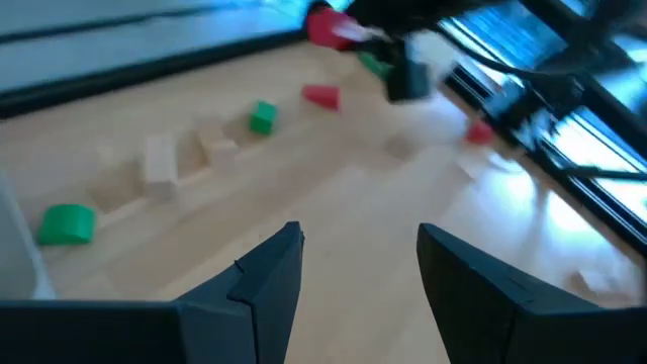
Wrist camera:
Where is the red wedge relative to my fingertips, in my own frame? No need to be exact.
left: 19 millimetres / up: 11 millimetres / forward: 439 millimetres
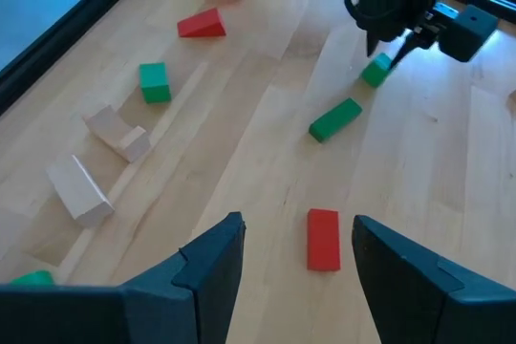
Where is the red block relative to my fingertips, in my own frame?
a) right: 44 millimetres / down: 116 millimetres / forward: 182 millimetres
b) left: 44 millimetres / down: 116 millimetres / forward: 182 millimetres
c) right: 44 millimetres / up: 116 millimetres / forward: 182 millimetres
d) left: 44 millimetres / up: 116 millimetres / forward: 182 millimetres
a
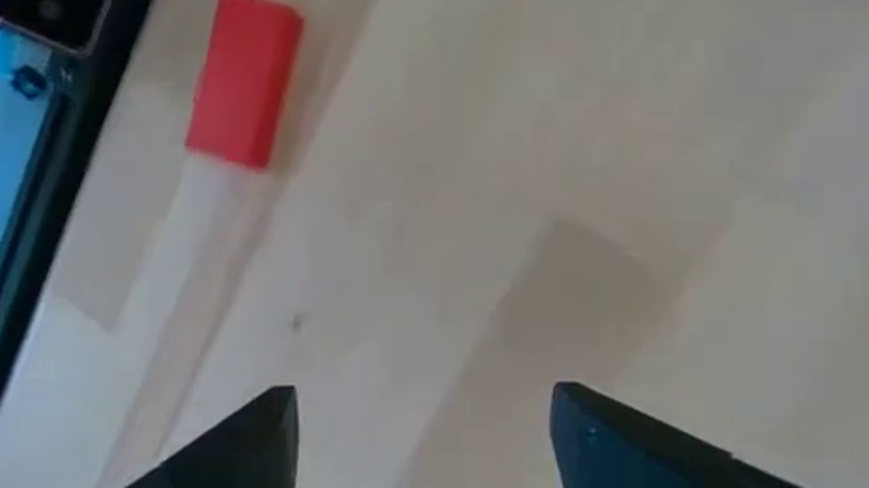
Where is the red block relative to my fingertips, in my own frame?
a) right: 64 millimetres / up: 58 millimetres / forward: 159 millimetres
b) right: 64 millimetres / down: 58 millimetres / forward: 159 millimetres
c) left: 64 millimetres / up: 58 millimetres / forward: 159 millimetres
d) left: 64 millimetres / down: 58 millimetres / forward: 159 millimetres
c
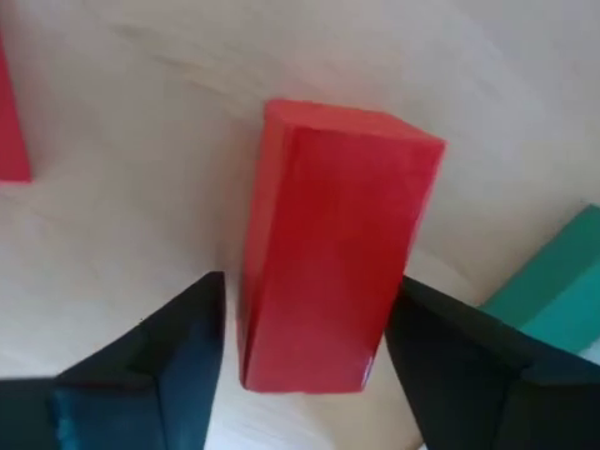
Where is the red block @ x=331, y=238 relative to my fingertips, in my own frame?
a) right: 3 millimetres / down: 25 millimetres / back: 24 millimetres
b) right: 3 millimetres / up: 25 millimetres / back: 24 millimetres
b
